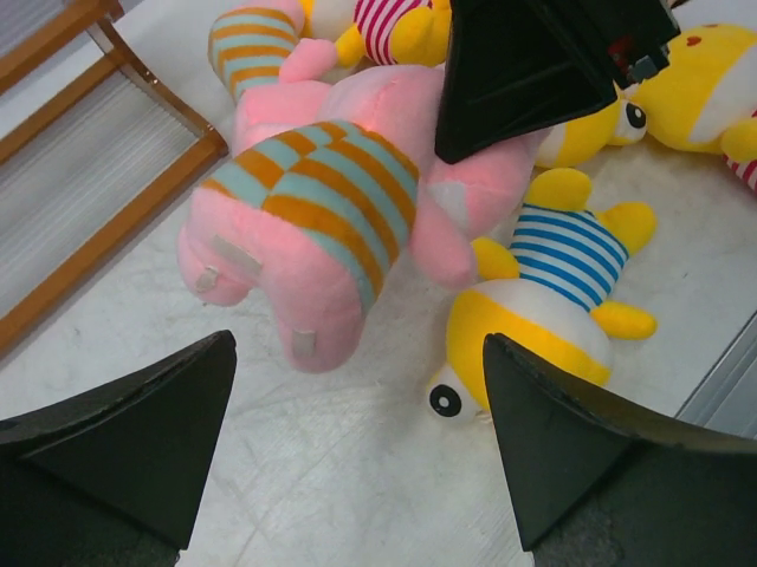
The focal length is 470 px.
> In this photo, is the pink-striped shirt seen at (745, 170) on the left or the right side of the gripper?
right
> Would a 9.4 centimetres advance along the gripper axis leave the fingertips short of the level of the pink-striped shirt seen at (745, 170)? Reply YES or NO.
YES.
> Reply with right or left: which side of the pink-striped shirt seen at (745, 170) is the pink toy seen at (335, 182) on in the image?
left
